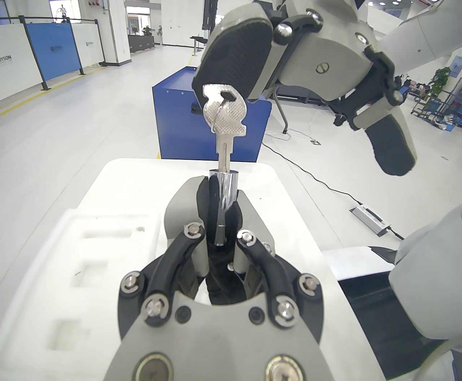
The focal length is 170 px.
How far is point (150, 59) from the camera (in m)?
5.379
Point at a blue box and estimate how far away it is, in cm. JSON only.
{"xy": [186, 136], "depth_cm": 65.1}
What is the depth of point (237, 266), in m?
0.089
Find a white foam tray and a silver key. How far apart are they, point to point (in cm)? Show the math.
White foam tray: at (60, 329), depth ≈ 22.7 cm
Silver key: at (223, 115), depth ≈ 10.6 cm
Offset across the image ≈ 34.5 cm
Depth offset = 22.7 - 10.6 = 12.1 cm
Distance = √(offset across the image² + depth offset²) = √(34.5² + 12.1²) = 36.6 cm
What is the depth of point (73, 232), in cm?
34.7
